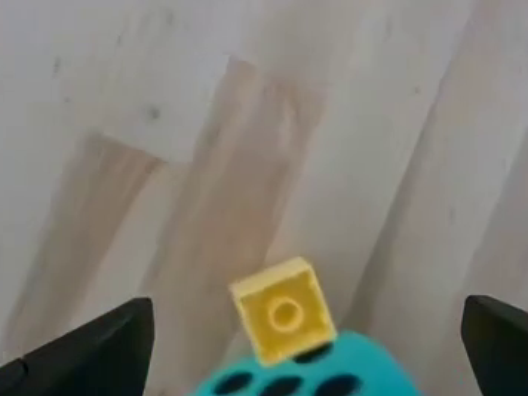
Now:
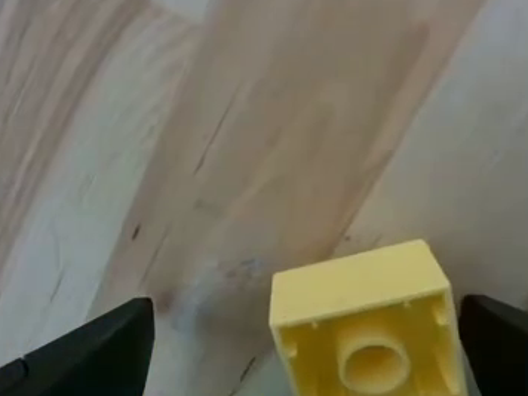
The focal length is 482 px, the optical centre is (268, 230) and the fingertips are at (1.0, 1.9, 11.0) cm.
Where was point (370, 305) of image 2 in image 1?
[280, 280]
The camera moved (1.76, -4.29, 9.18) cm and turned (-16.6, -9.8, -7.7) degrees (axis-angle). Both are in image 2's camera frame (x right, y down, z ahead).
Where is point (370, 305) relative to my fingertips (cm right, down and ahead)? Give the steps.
In image 1: (280, 280)
Lens distortion: small
Corrected for the turn = (280, 280) rotated by (16.6, 9.8, 7.7) degrees = (367, 146)
Shift in y = 146 - 305 = -159 px
Pixels from centre = 146 - 230 = -84 px
Depth = (focal length · move down - pixels from centre · move ahead) / shift = (482 · (-4.29) - (-84) · 9.18) / (-159) = (-2067.78 - (-771.12)) / (-159) = -1296.66 / (-159) = 8.2 cm
Right of the camera = (x - centre x) · depth / focal length = (370 - 268) · 8.2 / 482 = 1.7 cm
Down from the camera = (y - centre y) · depth / focal length = (305 - 230) · 8.2 / 482 = 1.3 cm
Offset = (right, down, depth) - fingertips = (1.7, 1.3, 8.2) - (1.0, 1.9, 11.0) = (0.7, -0.6, -2.8) cm
Would closing now pinch that exact spot? maybe
